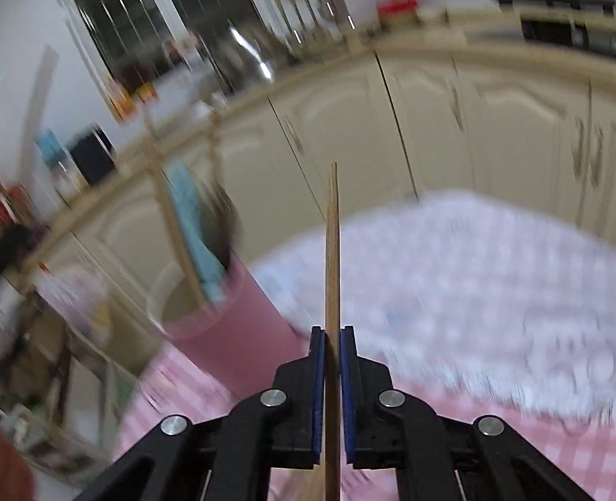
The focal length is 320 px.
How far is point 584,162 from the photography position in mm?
458

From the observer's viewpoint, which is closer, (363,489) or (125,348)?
(363,489)

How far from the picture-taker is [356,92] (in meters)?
1.054

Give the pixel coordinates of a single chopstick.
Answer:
(331, 248)

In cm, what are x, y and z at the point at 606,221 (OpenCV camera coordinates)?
(63.8, -6.8, 46.0)

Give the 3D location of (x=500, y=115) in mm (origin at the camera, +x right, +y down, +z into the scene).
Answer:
(472, -341, 643)

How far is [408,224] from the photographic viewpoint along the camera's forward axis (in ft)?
1.088

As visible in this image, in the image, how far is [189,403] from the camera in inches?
10.83

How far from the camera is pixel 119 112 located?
127.4 centimetres

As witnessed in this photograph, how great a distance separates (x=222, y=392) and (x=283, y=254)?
178 millimetres

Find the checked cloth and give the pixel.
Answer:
(589, 482)

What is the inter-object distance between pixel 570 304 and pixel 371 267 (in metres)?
0.191

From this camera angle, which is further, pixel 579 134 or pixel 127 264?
pixel 127 264

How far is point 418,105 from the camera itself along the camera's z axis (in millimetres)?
963

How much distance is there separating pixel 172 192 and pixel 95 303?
1.052 m

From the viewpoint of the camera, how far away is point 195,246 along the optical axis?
239mm

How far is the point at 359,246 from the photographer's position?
1.118 feet

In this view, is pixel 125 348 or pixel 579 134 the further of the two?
pixel 125 348

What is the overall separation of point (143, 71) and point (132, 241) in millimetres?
916
